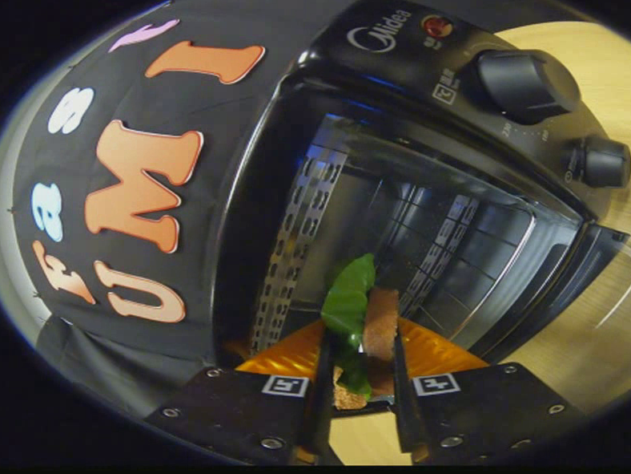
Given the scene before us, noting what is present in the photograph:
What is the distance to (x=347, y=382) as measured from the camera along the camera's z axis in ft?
0.36

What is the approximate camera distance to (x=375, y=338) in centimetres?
10.5

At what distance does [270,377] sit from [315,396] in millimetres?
16

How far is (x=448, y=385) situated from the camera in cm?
5.8

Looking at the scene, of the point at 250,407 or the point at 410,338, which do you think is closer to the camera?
the point at 250,407

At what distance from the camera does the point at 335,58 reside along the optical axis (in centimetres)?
6.8

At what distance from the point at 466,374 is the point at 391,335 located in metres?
0.05

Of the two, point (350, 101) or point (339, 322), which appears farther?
point (339, 322)

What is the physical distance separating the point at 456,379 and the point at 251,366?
7.4 centimetres

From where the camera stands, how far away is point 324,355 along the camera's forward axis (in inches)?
3.85

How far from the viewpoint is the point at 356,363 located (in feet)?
0.36

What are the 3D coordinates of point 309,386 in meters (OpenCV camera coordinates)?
(-0.004, 0.053, 0.069)

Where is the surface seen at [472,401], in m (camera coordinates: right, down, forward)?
(0.039, 0.052, 0.047)

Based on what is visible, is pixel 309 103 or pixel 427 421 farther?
pixel 309 103

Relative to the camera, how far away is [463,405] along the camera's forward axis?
0.154ft

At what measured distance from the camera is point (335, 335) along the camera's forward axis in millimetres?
117

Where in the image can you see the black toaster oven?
(403, 196)
